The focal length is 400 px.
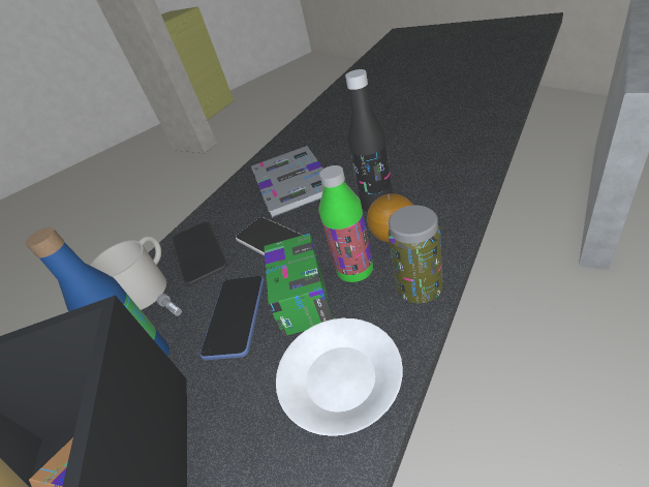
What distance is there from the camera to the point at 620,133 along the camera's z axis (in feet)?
3.621

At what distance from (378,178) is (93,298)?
1.441 feet

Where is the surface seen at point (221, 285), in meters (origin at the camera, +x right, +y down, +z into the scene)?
(-0.164, 0.067, 0.639)

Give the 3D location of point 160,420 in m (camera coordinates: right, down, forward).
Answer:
(-0.172, 0.185, 0.421)

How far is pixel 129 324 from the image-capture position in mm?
428

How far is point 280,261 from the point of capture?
1.827 ft

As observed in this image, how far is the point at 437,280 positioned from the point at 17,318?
7.219 feet

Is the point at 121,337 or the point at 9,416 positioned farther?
the point at 9,416

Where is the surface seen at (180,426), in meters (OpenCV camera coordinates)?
(-0.165, 0.210, 0.461)

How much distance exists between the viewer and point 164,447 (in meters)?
0.409

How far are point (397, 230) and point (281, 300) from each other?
0.167 metres

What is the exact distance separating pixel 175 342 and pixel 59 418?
15.7cm

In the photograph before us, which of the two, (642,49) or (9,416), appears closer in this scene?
(9,416)

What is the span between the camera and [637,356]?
117.0cm

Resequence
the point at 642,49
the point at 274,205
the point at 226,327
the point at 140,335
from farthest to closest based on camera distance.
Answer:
the point at 642,49, the point at 274,205, the point at 226,327, the point at 140,335

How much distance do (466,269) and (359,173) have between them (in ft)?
0.753

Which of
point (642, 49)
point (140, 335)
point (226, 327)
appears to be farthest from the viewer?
point (642, 49)

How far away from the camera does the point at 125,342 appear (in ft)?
1.331

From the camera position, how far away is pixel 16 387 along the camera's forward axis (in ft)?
1.452

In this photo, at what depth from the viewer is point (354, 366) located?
19.02 inches

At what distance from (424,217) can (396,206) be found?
0.399ft

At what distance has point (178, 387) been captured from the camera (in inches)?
19.43
